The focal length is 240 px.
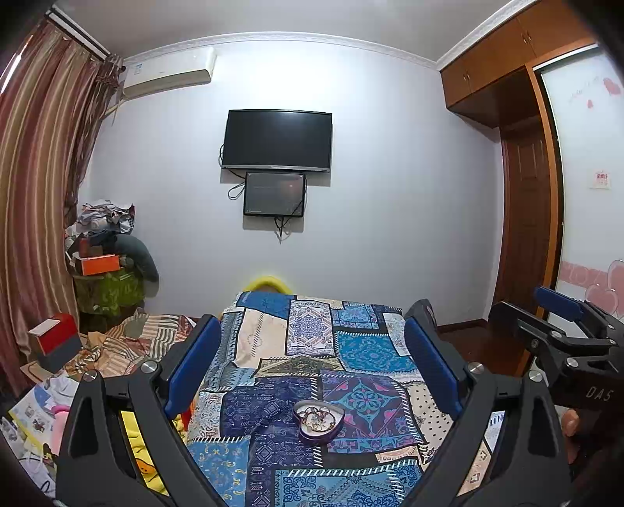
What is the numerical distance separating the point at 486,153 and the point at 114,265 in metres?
3.18

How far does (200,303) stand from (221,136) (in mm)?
1232

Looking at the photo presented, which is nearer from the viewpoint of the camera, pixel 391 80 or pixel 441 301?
pixel 391 80

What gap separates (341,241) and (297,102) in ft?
3.53

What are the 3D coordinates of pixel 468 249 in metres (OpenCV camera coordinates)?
(1.388, -0.021, 1.826)

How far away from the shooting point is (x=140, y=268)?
139.0 centimetres

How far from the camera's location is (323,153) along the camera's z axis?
1.52 meters

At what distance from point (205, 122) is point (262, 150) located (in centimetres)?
54.0

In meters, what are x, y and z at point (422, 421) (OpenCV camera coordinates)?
(0.234, 0.366, 0.380)

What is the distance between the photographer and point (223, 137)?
1491 mm

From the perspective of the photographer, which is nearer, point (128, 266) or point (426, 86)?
point (128, 266)

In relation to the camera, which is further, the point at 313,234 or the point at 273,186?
the point at 313,234

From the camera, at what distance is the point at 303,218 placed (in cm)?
163.4

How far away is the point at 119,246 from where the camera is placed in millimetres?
1194

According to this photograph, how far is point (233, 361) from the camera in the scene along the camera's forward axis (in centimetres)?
59.5

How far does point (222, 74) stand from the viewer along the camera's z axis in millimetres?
1403

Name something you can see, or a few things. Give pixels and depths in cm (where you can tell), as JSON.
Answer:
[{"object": "curtain", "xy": [35, 187]}, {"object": "orange box", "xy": [100, 264]}, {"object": "red box", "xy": [55, 335]}, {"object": "patchwork bedspread", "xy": [351, 347], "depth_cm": 80.0}]

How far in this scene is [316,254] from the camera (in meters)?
1.68
